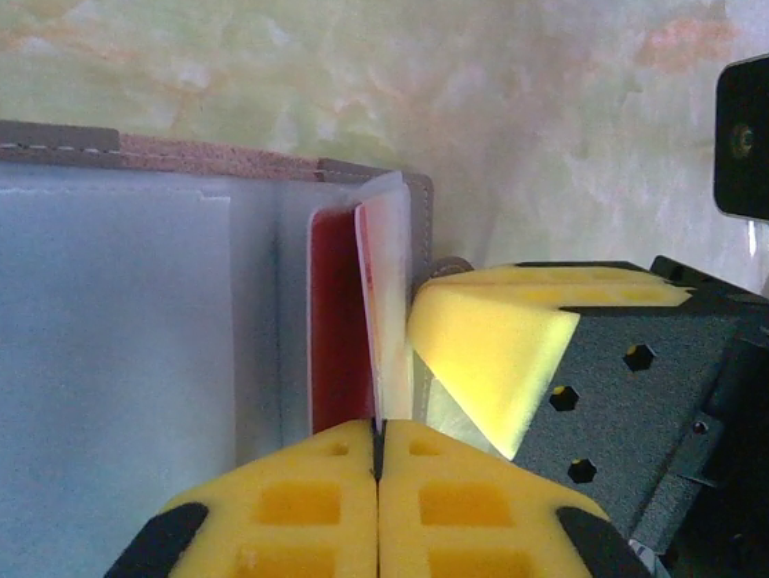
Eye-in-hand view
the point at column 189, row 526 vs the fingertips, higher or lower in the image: lower
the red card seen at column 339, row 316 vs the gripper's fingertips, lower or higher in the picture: higher
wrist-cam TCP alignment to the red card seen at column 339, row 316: left: 9 millimeters, up: 4 millimeters
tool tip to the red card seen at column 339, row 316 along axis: 24 millimeters
